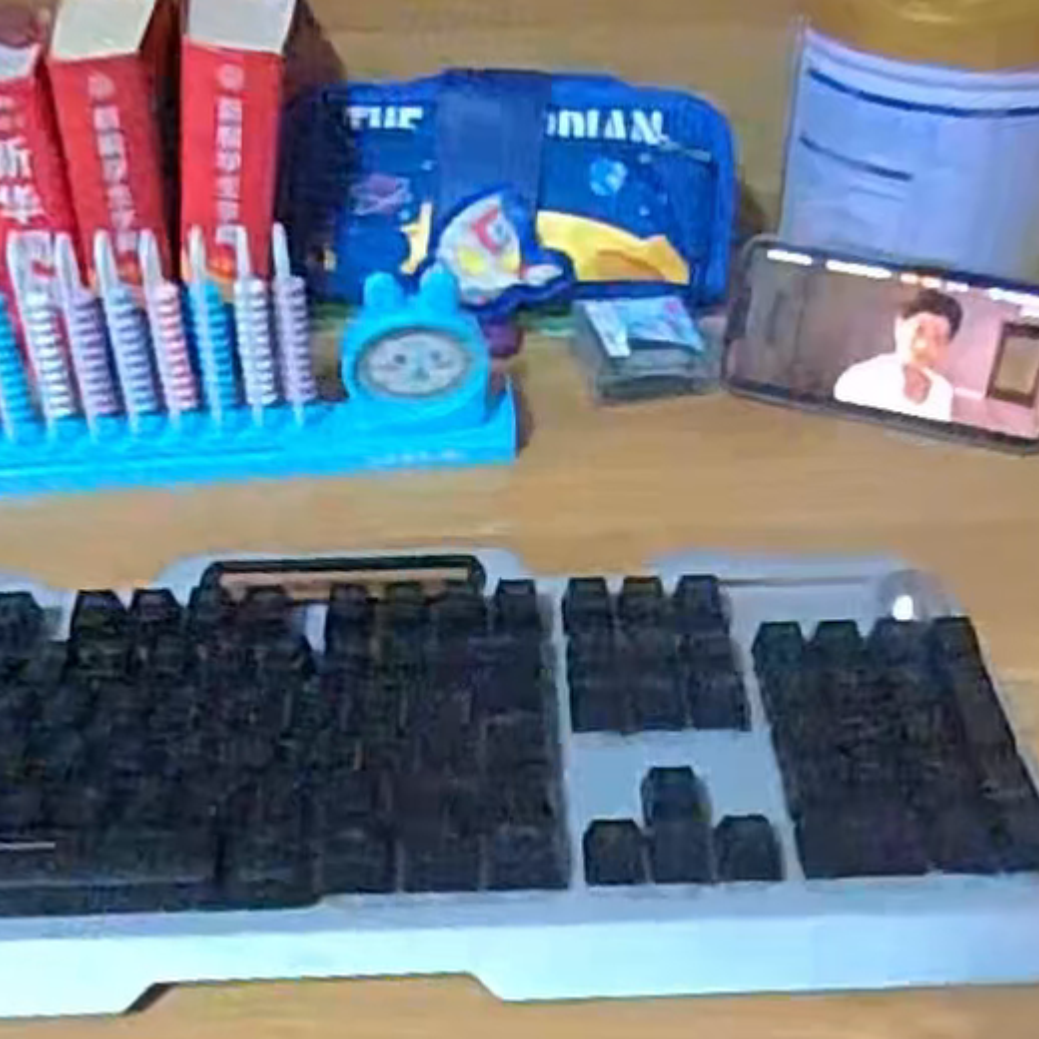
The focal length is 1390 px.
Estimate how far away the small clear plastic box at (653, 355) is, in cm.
64.6
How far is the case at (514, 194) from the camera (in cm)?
68.2
